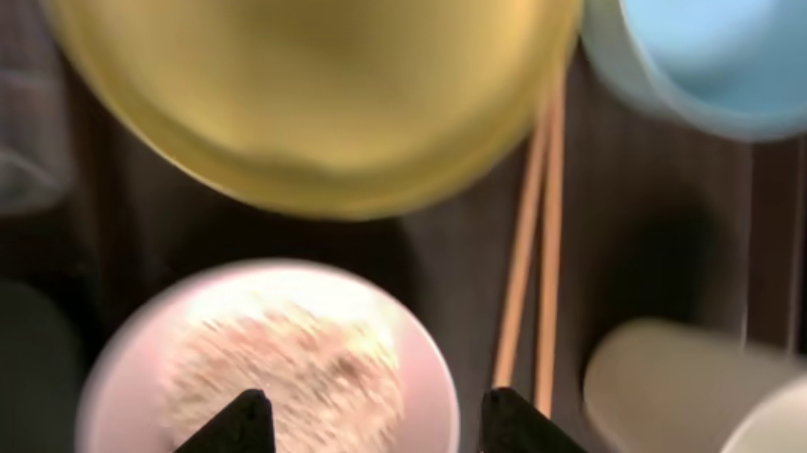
Tell me how to nudge the arm so it's aiming right at the white bowl near (x=122, y=435).
[A] left by 8.6cm; up by 6.4cm [B] right by 8.6cm; down by 6.4cm [C] right by 8.6cm; up by 6.4cm [D] left by 8.6cm; down by 6.4cm
[D] left by 8.6cm; down by 6.4cm
